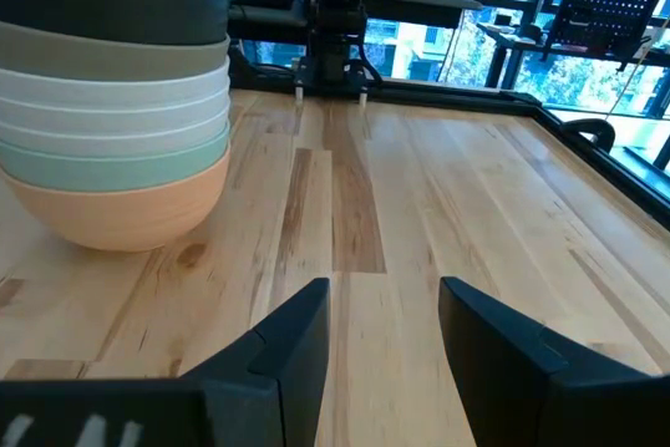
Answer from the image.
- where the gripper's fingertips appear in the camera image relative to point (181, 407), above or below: above
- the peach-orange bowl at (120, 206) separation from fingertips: 206 millimeters
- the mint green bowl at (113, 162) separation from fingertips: 198 millimeters
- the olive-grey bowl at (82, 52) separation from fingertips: 196 millimeters
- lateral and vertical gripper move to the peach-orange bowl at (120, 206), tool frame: 152 millimeters to the left, 20 millimeters down
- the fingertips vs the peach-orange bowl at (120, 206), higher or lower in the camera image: lower
